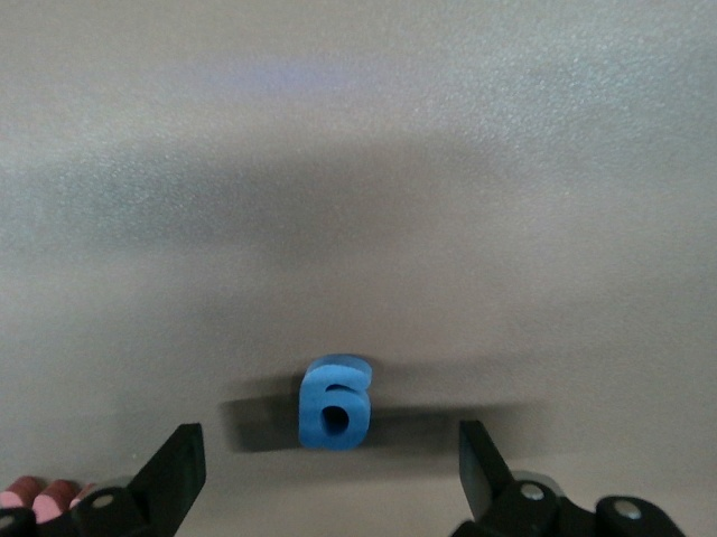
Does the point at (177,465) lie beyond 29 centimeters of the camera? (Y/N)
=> N.
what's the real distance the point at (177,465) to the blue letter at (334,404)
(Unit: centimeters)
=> roughly 5.0 centimeters
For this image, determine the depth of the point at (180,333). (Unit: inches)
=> Estimated at 5.8 inches.
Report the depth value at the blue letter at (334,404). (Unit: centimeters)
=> The blue letter at (334,404) sits about 14.1 centimeters away.
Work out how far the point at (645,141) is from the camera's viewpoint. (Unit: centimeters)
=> That's 12.1 centimeters.
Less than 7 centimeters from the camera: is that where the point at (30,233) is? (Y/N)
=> N.
